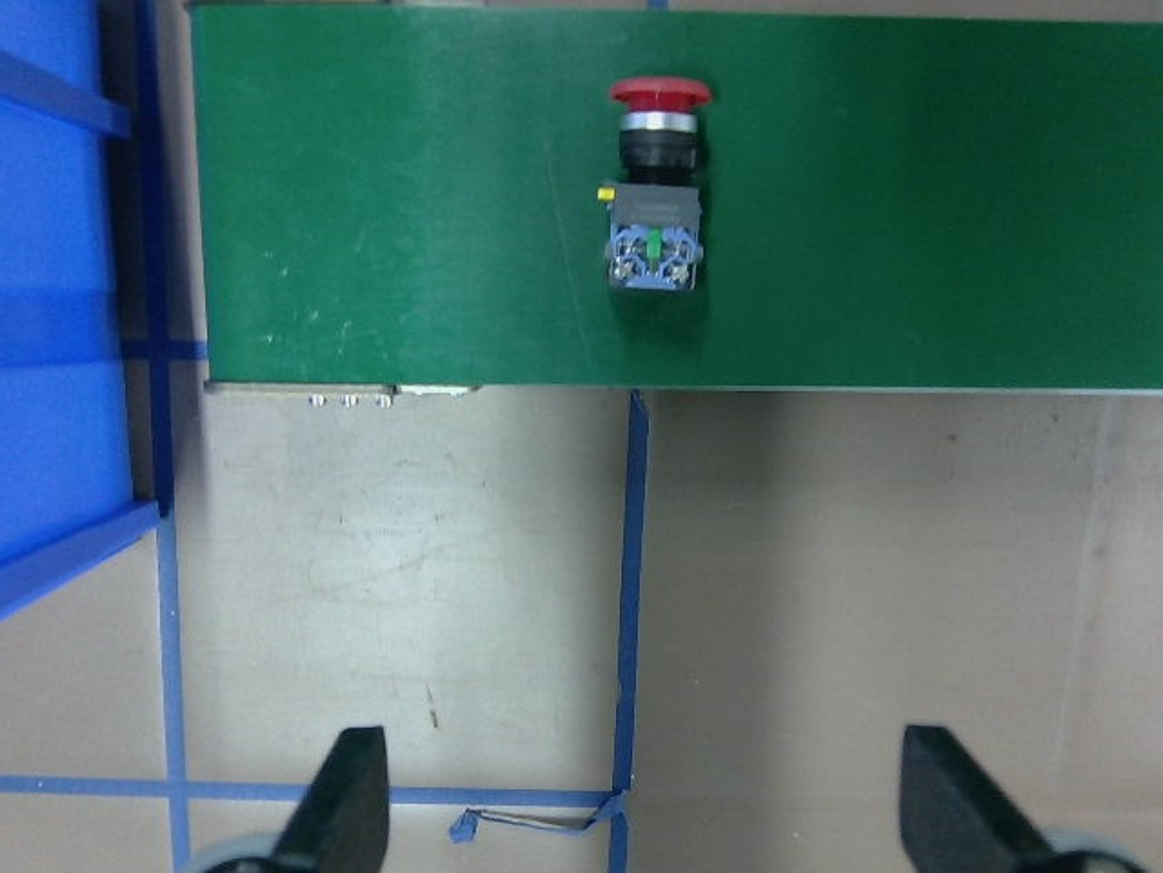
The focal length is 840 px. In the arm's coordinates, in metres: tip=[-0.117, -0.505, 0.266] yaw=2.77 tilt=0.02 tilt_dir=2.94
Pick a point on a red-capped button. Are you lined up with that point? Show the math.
Red-capped button: at (644, 91)
Going straight down, the gripper lands at: (603, 493)
Gap right in the image ≈ 0.017 m
Gap up in the image ≈ 0.174 m
Image right, in the arm's axes = (cos(yaw), sin(yaw)) = (cos(2.77), sin(2.77)) = (-0.932, 0.363)
Image up, in the arm's axes = (-sin(yaw), cos(yaw)) = (-0.363, -0.932)
Move = gap right × image right + gap up × image up = 0.017 × (-0.932, 0.363) + 0.174 × (-0.363, -0.932) = (-0.079, -0.156) m
New position = tip + move = (-0.117, -0.505) + (-0.079, -0.156) = (-0.196, -0.661) m
Length of the move = √((-0.079)² + (-0.156)²) = 0.175 m
Lined up (within 0.02 m)? 0.175 ≥ 0.02, so no
